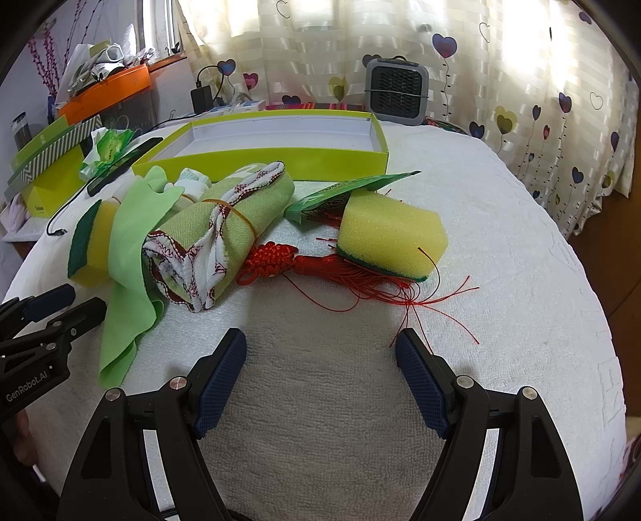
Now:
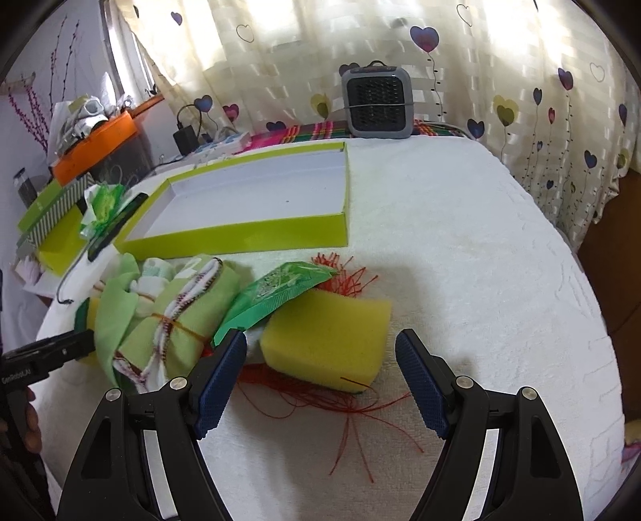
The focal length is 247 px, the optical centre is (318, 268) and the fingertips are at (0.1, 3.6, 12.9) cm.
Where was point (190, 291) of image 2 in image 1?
[251, 183]
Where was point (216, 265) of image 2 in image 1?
[282, 165]
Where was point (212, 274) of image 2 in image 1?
[278, 172]
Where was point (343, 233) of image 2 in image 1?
[383, 171]
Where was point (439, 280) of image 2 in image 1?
[460, 220]
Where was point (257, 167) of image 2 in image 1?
[286, 122]
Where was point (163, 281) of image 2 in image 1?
[204, 186]
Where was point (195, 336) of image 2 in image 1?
[250, 226]
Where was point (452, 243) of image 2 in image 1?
[465, 199]
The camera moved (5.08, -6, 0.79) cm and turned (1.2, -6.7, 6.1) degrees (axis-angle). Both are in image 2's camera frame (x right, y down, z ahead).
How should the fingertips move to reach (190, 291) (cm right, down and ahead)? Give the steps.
Same point in image 1: (251, 183)
Lens distortion: too large to triangulate
Depth ≈ 13.9 cm
Right of the camera ≈ -8.0 cm
Down from the camera ≈ 1.4 cm
Offset = (right, down, depth) − fingertips = (-8.0, 1.4, 13.9) − (0.1, 3.6, 12.9) = (-8.1, -2.2, 1.0) cm
If I closed now, would that point be between the fingertips? no
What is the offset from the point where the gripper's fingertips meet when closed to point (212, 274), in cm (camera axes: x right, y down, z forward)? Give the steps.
Same point in image 1: (278, 172)
Lens distortion: small
Corrected for the turn = (278, 172) rotated by (-1.2, 6.7, -6.1) degrees = (298, 182)
Parallax in y = 182 − 274 = -92 px
Pixels from centre = 182 − 268 = -86 px
Depth = (focal length × move down − pixels from centre × move ahead) / parallax = (247 × (-6) − (-86) × 0.79) / (-92) = (-1482 − (-67.94)) / (-92) = -1414.06 / (-92) = 15.4 cm
Right of the camera ≈ -7.0 cm
Down from the camera ≈ 0.4 cm
Offset = (right, down, depth) − fingertips = (-7.0, 0.4, 15.4) − (0.1, 3.6, 12.9) = (-7.1, -3.2, 2.5) cm
If I closed now, would that point be between the fingertips? no
